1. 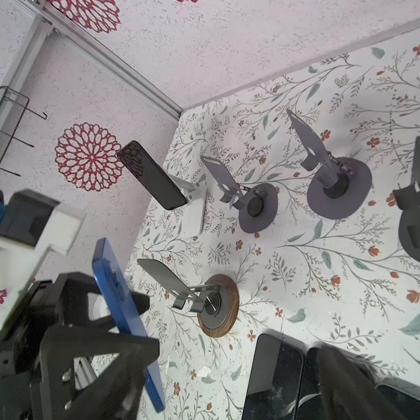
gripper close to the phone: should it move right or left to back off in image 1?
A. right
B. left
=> A.
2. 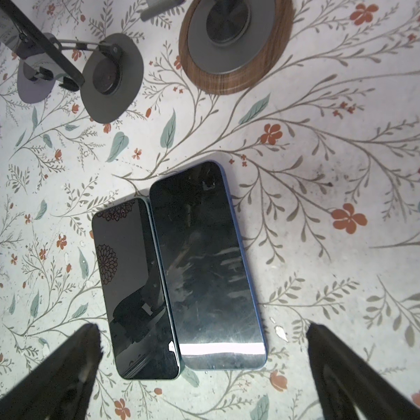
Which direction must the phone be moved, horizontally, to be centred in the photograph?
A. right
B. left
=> A.
